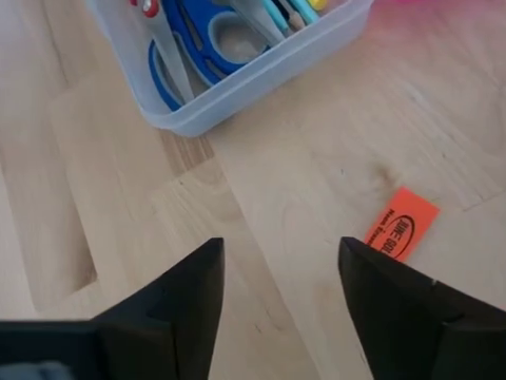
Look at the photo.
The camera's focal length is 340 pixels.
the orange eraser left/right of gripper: Right.
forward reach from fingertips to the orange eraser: 0.046 metres.
